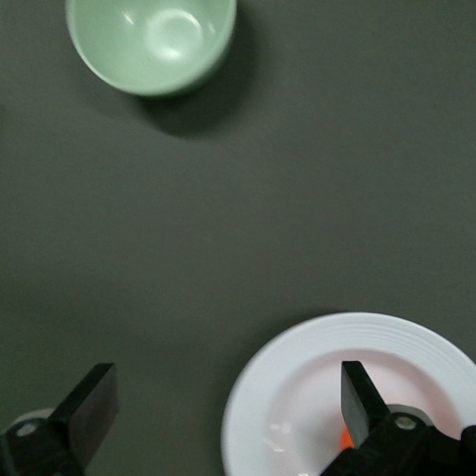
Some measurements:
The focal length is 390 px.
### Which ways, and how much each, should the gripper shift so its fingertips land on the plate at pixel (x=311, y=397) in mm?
right 60, down 88, forward 163

